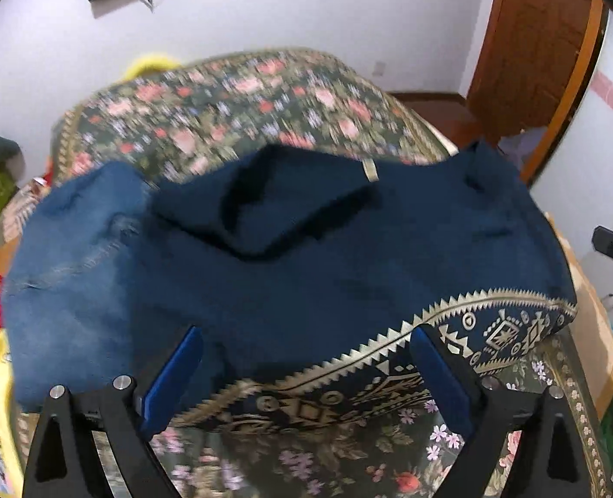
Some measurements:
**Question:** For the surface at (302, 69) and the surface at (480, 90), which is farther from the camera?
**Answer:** The surface at (480, 90).

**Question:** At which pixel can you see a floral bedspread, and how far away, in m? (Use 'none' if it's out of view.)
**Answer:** (237, 105), 0.405 m

